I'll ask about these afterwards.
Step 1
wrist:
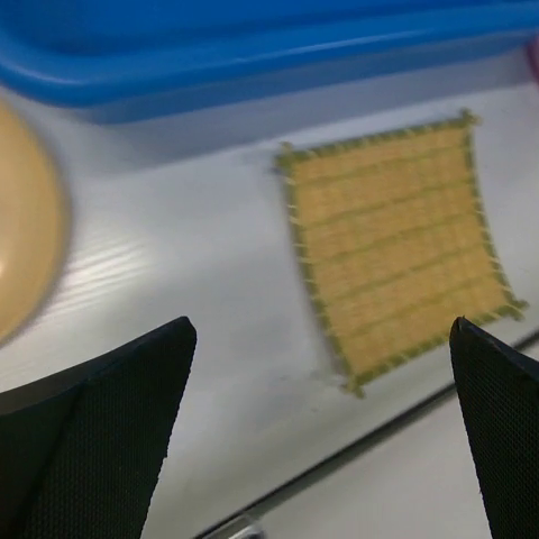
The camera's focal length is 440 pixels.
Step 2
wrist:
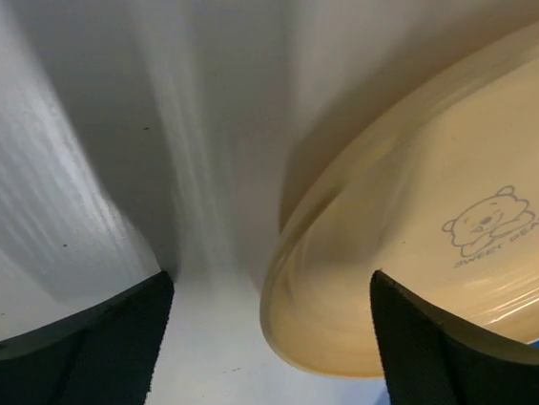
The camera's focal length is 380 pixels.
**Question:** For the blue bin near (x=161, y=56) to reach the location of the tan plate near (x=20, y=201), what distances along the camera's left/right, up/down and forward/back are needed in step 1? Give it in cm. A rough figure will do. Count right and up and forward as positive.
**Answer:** (-13, -5, +9)

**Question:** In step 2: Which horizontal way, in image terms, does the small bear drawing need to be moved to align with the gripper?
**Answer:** left

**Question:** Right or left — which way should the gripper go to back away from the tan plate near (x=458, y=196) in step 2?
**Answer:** left

